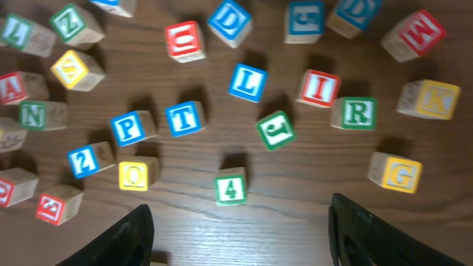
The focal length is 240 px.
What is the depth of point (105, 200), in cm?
28.6
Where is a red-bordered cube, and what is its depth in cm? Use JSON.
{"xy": [321, 83], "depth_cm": 22.1}
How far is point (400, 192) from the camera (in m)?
0.252
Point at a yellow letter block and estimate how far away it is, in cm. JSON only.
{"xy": [138, 167], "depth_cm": 24.6}
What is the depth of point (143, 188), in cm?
24.8
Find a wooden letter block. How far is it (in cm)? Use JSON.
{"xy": [61, 199], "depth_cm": 25.8}
